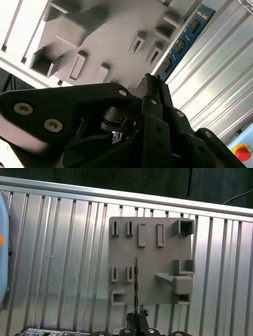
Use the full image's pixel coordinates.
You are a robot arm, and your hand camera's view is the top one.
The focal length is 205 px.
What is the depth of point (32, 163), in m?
0.07
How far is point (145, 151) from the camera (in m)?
0.08
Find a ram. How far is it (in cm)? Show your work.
Location: (184, 40)
Edge pixels: (159, 76), (208, 7)
Size in the image = √((208 − 159)² + (76 − 7)²) = 85 px
Physical size ≈ 5.9 cm
Depth = focal length × physical size ÷ size in the image = 205 × 5.9 ÷ 85 = 14.2 cm
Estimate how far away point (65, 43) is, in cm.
36.7
